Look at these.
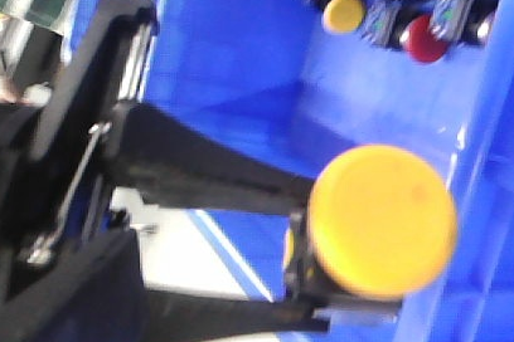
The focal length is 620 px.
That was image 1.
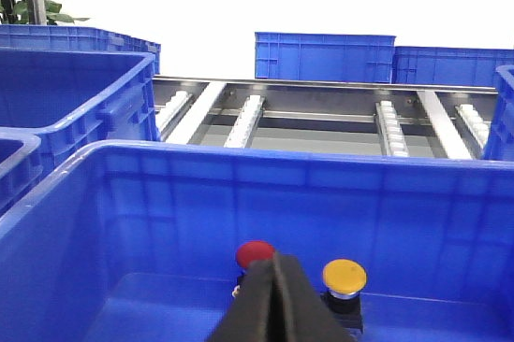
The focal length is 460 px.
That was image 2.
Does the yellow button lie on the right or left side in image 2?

right

